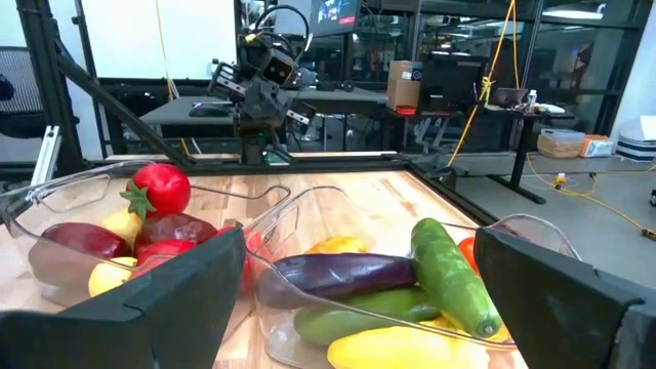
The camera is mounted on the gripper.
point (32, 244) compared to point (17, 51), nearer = Point (32, 244).
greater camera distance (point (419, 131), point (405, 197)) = Point (419, 131).
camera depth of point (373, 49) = 378 centimetres.
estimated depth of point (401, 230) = 52 centimetres.
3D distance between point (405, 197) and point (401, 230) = 15 centimetres.
